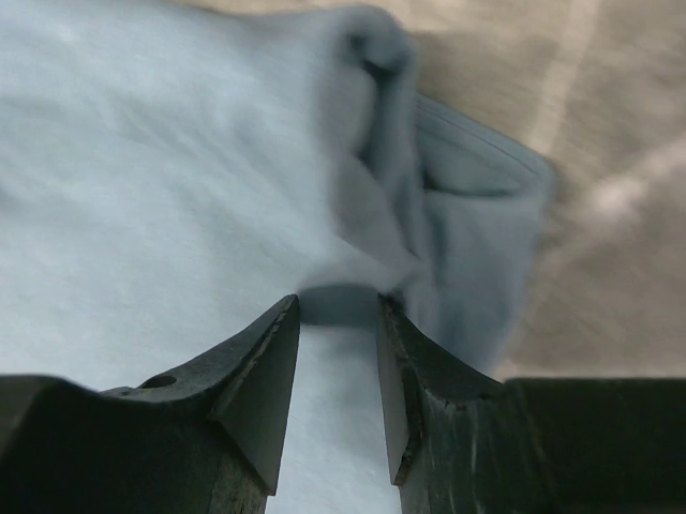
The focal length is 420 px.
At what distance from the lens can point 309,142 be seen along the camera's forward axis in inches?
5.04

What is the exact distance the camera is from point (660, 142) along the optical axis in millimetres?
116

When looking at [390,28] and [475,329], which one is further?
[475,329]

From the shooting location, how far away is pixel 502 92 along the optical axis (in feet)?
0.405

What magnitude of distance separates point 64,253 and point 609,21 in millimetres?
217

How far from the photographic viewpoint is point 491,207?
0.131 m

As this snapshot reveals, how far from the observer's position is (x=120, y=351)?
186mm

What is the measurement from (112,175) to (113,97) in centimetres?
3.0

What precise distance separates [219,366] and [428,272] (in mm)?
76

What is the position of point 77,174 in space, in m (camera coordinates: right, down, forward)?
(-0.112, -0.033, 0.170)

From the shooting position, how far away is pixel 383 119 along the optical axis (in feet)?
0.429

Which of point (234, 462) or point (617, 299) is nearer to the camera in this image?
point (234, 462)

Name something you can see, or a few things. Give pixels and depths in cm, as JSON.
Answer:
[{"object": "blue cloth", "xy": [161, 161], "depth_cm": 15.7}]

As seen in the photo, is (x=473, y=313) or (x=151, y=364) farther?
(x=151, y=364)

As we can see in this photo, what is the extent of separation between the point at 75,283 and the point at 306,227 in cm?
11.7

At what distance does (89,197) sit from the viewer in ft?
0.566

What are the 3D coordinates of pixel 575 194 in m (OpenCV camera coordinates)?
(0.067, -0.018, 0.126)

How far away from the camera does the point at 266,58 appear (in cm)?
12.8
